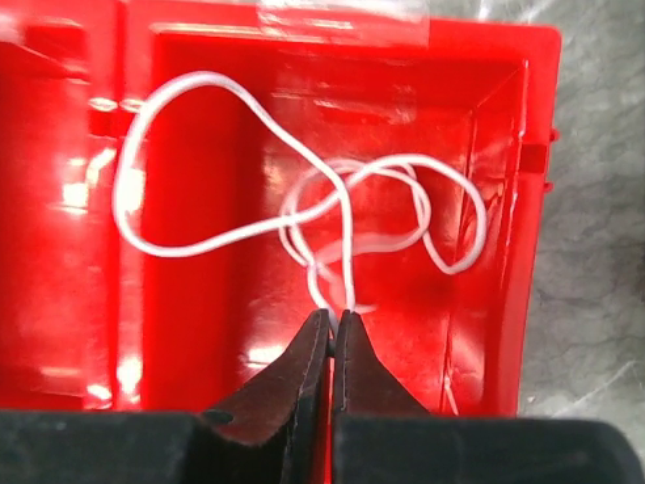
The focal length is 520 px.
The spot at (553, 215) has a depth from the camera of 21.3 cm.
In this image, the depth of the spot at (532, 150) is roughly 13.9 cm.
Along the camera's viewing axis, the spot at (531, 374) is 22.0 cm out.
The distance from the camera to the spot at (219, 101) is 19.2 cm.
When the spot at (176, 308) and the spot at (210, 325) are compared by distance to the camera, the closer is the spot at (176, 308).
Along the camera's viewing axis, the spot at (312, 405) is 8.1 cm out.
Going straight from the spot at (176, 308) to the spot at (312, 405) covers 10.3 cm.
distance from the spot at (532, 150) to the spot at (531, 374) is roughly 12.2 cm
